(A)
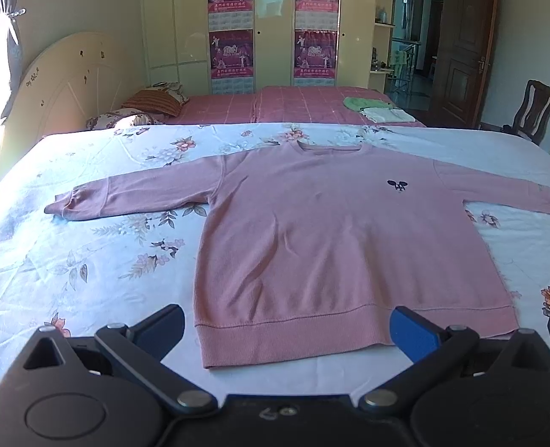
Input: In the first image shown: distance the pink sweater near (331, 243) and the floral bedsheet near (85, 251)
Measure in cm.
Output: 41.6 centimetres
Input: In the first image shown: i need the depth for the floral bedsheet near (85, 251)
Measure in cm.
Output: 47.6 centimetres
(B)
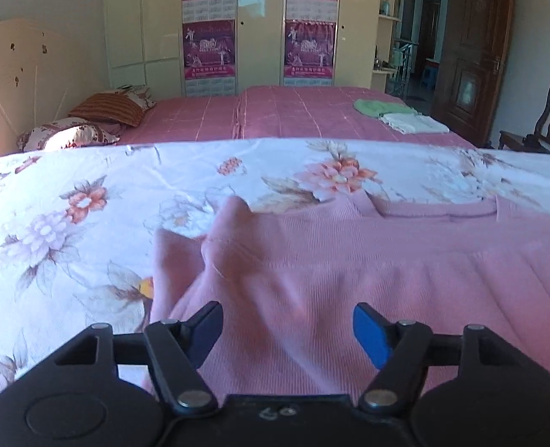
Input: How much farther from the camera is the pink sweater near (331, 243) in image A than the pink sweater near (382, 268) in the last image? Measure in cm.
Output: 26.8 centimetres
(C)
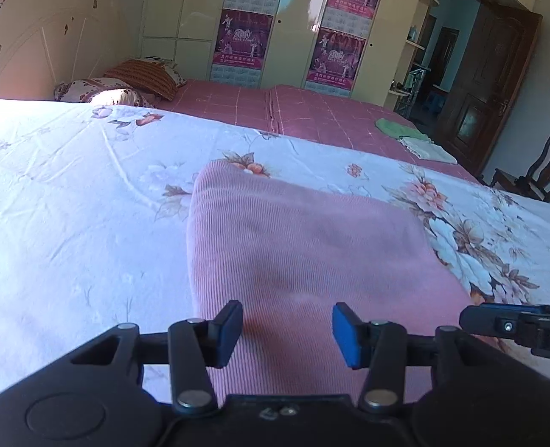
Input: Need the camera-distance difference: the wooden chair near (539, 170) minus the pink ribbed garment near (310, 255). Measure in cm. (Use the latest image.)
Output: 178.2 centimetres
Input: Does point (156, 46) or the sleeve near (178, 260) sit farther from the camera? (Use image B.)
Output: Point (156, 46)
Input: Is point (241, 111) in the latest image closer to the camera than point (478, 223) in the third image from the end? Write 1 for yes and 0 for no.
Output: 0
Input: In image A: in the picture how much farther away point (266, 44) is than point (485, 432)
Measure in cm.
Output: 244.3 centimetres
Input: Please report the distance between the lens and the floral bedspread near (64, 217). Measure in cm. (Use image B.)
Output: 27.6 centimetres
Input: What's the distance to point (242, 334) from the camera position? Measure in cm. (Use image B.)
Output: 17.4 centimetres
